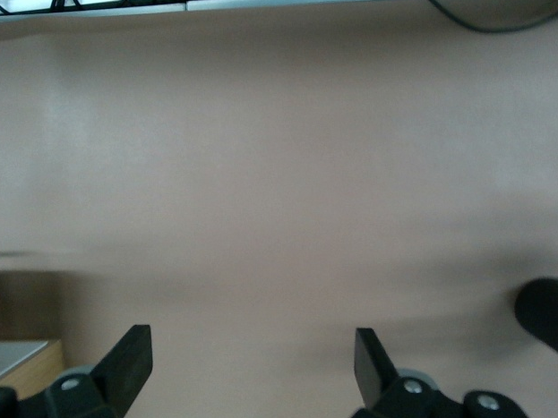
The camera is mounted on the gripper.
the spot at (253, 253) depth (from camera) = 548 millimeters
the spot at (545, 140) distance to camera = 504 millimeters
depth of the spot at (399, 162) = 520 millimeters
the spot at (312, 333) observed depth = 557 millimeters
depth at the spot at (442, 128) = 511 millimeters
